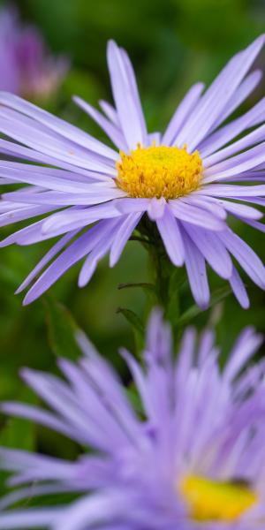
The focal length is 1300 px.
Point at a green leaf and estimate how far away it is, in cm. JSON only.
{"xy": [62, 330], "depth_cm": 19.4}
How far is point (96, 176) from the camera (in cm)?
19.9
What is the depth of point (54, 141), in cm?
19.6
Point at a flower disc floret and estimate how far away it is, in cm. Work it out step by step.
Position in the image: (159, 172)
Edge pixels: (117, 173), (201, 170)
Size in pixels = sqrt((201 - 117)^2 + (173 - 170)^2) = 84 px
Real size: about 1.3 cm
Depth = focal length * real size / size in pixels = 1300 * 1.3 / 84 = 20.1 cm
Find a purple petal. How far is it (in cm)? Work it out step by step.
Position in the image: (125, 97)
Edge pixels: (111, 41), (136, 147)
Size in pixels = sqrt((136 - 111)^2 + (147 - 41)^2) = 109 px
Real size: about 1.8 cm
Depth = focal length * real size / size in pixels = 1300 * 1.8 / 109 = 21.5 cm
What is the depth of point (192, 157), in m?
0.199
